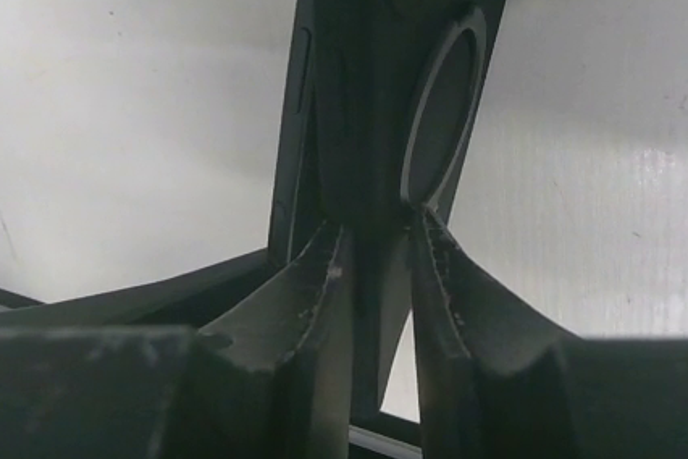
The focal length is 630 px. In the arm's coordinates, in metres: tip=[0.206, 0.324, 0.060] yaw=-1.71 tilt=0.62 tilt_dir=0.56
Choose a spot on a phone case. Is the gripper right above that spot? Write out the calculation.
Phone case: pixel (360, 25)
Where the gripper would land: (446, 155)
Offset right in the picture ≈ 0.003 m
Offset up in the picture ≈ 0.050 m
Picture right, in the arm's axes = (cos(yaw), sin(yaw)) = (cos(-1.71), sin(-1.71)) = (-0.139, -0.990)
Picture up, in the arm's axes = (-sin(yaw), cos(yaw)) = (0.990, -0.139)
Move = offset right * picture right + offset up * picture up = 0.003 * (-0.139, -0.990) + 0.050 * (0.990, -0.139) = (0.049, -0.010) m
Target = tip + move = (0.206, 0.324) + (0.049, -0.010) = (0.255, 0.314) m
Length of the move = sqrt(0.049^2 + (-0.010)^2) = 0.050 m
Lined up (within 0.02 m)? 0.050 >= 0.02, so no
